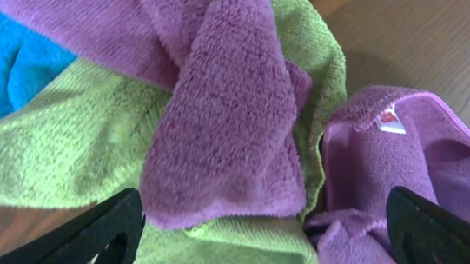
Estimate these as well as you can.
[request] how far r the fingers from the white tag
Use a full sentence.
[reply] Right now, the white tag is 10.8 cm from the gripper tips.
[request] Does aligning the hand with the violet cloth @ <435, 161> involve moving right?
[reply] yes
[request] Which side of the fingers is the blue cloth @ <26, 60> on, and how far over? Use a full sentence.
[reply] The left-right offset of the blue cloth @ <26, 60> with respect to the end effector is 13.4 cm left.
[request] What up/down adjustment of the end effector, in its own frame, centers it on the blue cloth @ <26, 60>? Use a full sentence.
[reply] In the gripper frame, the blue cloth @ <26, 60>'s up/down displacement from the approach line is 3.0 cm up.
[request] Robot self-check: advance 10 cm in gripper direction; still short of the blue cloth @ <26, 60>?
[reply] no
